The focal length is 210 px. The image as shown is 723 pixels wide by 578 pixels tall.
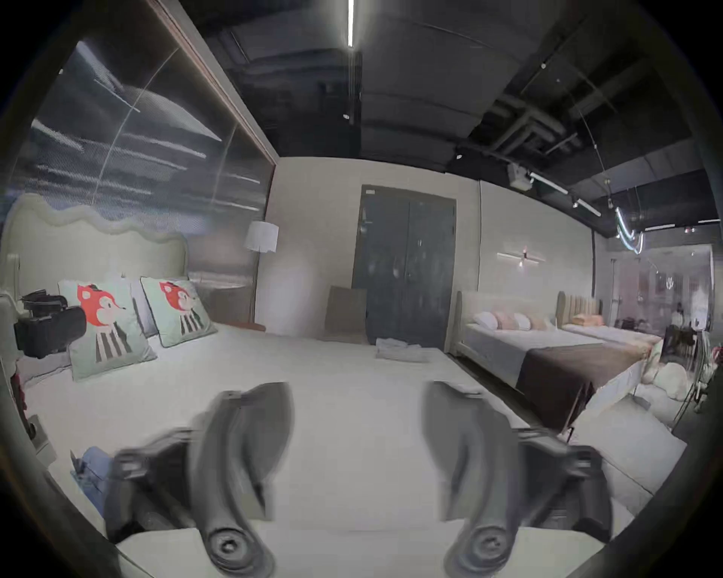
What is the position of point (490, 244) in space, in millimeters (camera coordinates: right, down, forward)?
(2029, -715, 2934)

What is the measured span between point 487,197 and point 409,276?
192.6cm

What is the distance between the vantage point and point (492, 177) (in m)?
2.94

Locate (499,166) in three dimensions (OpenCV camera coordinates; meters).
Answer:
(2.525, -2.266, 2.945)

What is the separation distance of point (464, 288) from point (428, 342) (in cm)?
96.7

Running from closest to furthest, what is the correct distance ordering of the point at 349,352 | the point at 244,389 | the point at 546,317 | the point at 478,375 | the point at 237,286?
the point at 244,389 → the point at 349,352 → the point at 478,375 → the point at 237,286 → the point at 546,317

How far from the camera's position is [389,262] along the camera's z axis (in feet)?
9.62

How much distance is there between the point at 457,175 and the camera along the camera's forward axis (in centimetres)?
292.7

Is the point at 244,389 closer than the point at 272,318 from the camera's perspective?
Yes

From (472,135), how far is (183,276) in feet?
14.57

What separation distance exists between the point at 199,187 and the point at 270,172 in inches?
63.34

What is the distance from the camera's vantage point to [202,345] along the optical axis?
87.9 centimetres

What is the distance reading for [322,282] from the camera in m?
2.88

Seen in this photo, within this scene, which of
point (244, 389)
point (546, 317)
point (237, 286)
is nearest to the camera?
point (244, 389)

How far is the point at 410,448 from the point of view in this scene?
425 millimetres

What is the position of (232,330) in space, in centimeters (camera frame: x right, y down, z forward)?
(-84.9, 26.4, 123.7)

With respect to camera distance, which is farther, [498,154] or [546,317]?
[546,317]

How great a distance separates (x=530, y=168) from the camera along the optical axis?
207.3 centimetres

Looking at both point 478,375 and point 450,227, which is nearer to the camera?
point 478,375

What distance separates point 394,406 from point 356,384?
0.20m

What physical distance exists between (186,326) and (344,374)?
2.854ft

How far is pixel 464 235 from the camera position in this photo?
2.96m

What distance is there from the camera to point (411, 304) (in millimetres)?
2964
